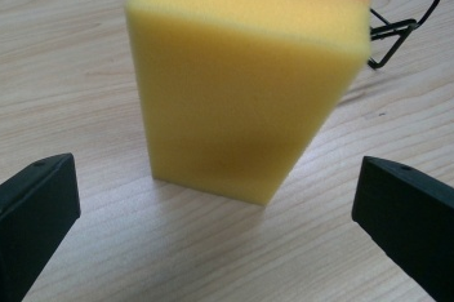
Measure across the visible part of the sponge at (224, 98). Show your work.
True size: about 6.9 cm
Opposite edges: (141, 98), (339, 98)
Apparent size = 339 - 141 = 198 px
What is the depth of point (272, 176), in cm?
13.3
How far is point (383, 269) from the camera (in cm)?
14.7
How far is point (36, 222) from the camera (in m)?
0.070
